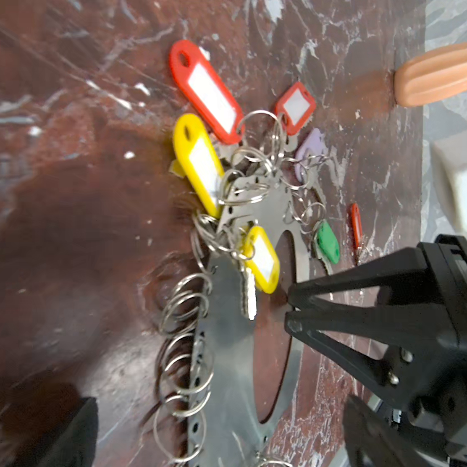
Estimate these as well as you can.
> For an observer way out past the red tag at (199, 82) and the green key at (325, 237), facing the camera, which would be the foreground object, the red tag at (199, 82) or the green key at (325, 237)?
the green key
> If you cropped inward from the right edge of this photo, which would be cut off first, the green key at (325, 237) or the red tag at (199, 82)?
the green key
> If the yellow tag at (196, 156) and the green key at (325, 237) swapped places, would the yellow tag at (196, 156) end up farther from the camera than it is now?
yes
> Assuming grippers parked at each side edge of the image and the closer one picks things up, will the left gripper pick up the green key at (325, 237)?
no
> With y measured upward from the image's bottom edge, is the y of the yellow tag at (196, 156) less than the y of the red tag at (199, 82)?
yes
